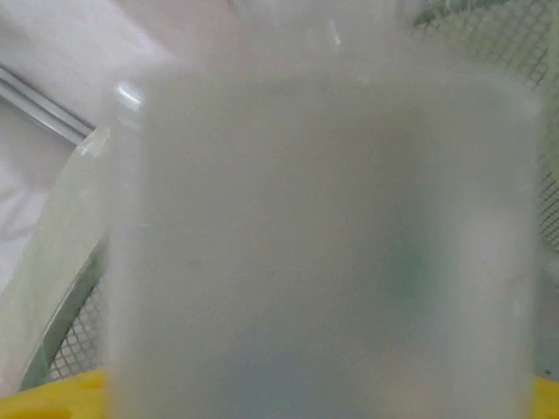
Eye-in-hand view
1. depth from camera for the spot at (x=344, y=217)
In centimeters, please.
6.2 centimeters.
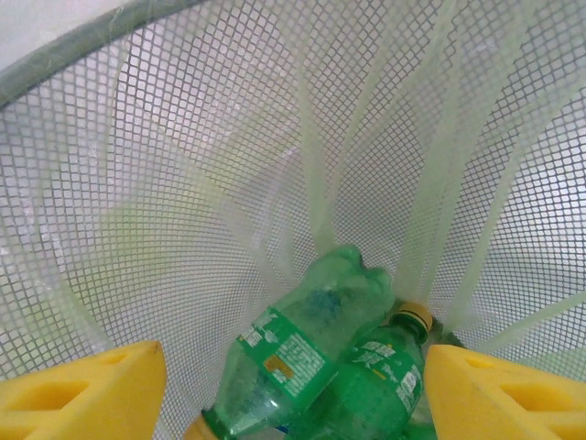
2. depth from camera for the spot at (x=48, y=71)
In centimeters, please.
11.3 centimeters.
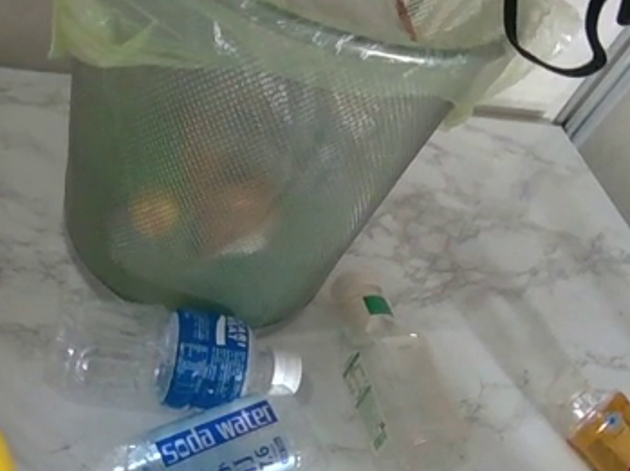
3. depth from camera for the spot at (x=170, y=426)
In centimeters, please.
41.2 centimeters.
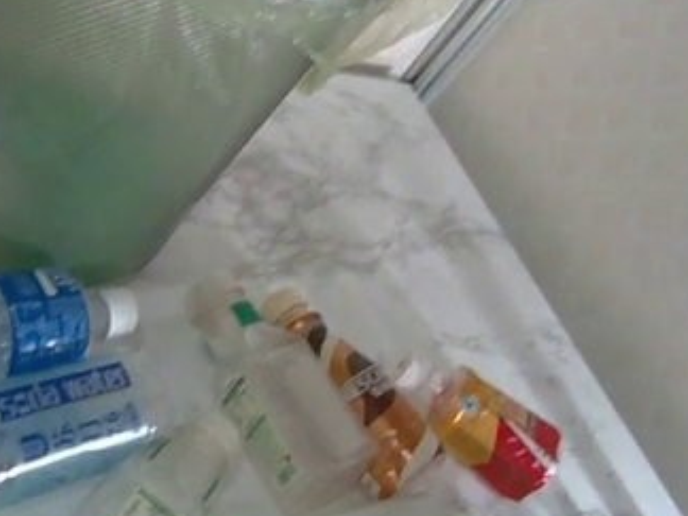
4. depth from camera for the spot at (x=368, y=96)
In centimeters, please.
92.4 centimeters.
